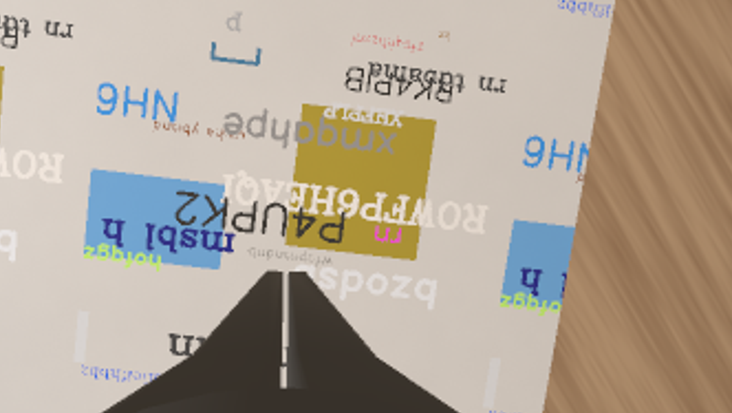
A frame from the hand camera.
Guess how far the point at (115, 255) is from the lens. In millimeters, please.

216 millimetres

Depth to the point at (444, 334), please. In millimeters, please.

237 millimetres

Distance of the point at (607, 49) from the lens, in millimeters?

221 millimetres

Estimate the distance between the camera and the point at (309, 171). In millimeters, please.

217 millimetres

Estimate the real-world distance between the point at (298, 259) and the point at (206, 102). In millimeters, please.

64 millimetres

